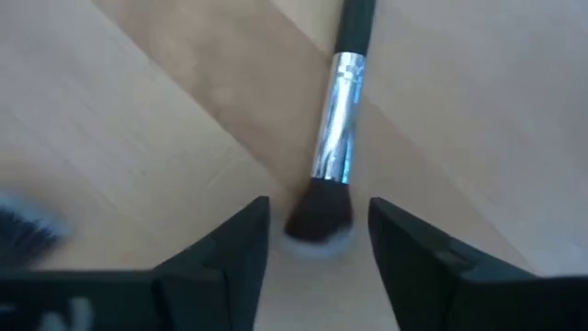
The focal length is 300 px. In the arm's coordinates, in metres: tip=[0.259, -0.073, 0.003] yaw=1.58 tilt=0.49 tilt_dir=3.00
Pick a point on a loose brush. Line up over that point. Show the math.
Loose brush: at (335, 138)
Going straight down, the gripper lands at: (322, 216)
Gap right in the image ≈ 0.004 m
Gap up in the image ≈ 0.029 m
Image right, in the arm's axes = (cos(yaw), sin(yaw)) = (cos(1.58), sin(1.58)) = (-0.009, 1.000)
Image up, in the arm's axes = (-sin(yaw), cos(yaw)) = (-1.000, -0.009)
Move = gap right * image right + gap up * image up = 0.004 * (-0.009, 1.000) + 0.029 * (-1.000, -0.009) = (-0.029, 0.004) m
Goal = tip + move = (0.259, -0.073) + (-0.029, 0.004) = (0.230, -0.069) m
Distance to move = sqrt((-0.029)^2 + 0.004^2) = 0.029 m
Lined up before moving (within 0.02 m)? 0.029 >= 0.02, so no
